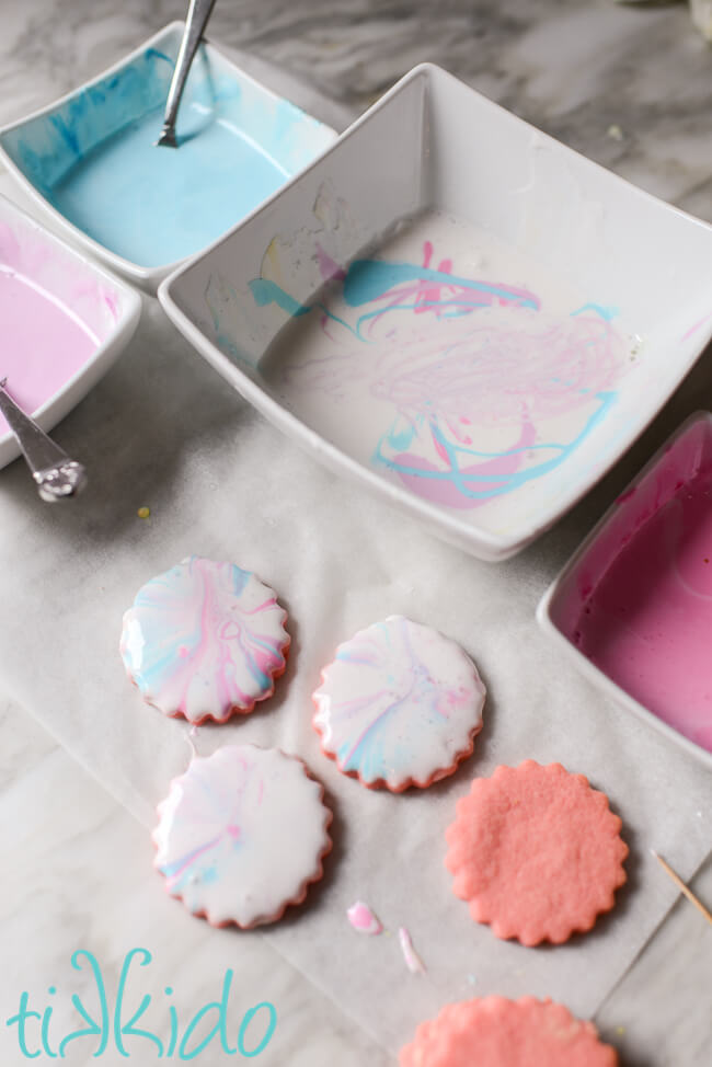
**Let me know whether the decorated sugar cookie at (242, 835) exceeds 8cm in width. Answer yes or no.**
no

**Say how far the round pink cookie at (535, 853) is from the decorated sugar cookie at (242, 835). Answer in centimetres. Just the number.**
9.5

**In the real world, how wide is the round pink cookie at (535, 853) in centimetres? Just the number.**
6.0

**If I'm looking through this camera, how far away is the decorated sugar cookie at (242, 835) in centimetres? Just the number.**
47.6

